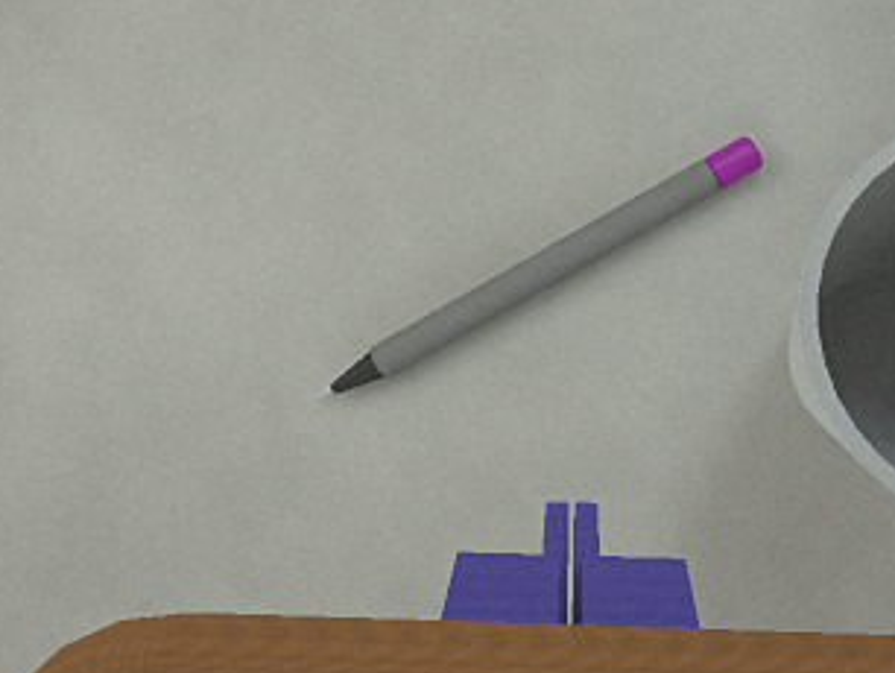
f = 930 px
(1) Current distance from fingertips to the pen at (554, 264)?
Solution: Approximately 11.1 centimeters.
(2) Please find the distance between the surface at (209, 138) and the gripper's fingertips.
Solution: The fingertips are 19.0 centimeters from the surface at (209, 138).
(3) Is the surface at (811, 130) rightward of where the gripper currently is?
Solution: Yes.
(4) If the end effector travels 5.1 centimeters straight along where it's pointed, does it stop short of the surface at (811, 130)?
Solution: Yes.
